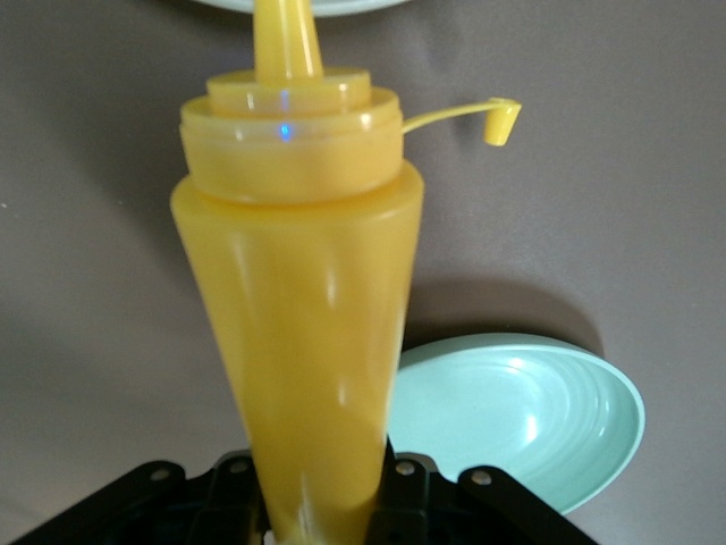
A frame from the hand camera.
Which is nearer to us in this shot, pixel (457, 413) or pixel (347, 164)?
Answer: pixel (347, 164)
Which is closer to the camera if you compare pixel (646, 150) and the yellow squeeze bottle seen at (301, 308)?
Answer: yellow squeeze bottle seen at (301, 308)
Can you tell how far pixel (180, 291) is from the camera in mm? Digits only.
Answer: 195
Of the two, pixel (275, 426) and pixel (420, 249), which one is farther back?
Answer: pixel (420, 249)
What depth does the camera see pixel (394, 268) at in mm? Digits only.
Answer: 137
